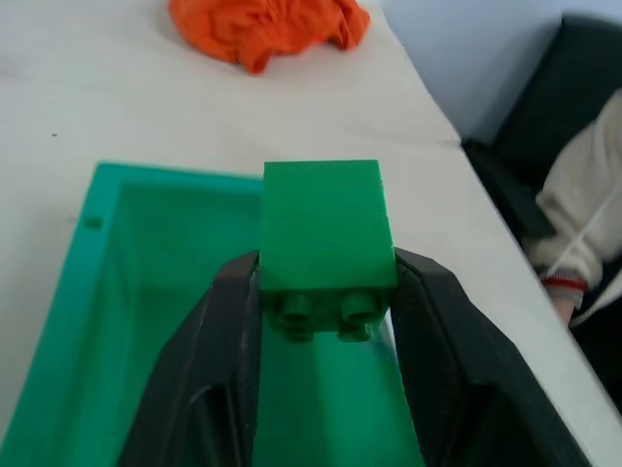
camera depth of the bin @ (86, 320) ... 12.8 cm
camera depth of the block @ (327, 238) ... 9.0 cm
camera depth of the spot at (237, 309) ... 6.8 cm
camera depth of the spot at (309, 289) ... 8.6 cm
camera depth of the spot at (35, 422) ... 10.6 cm
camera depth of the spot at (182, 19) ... 39.3 cm
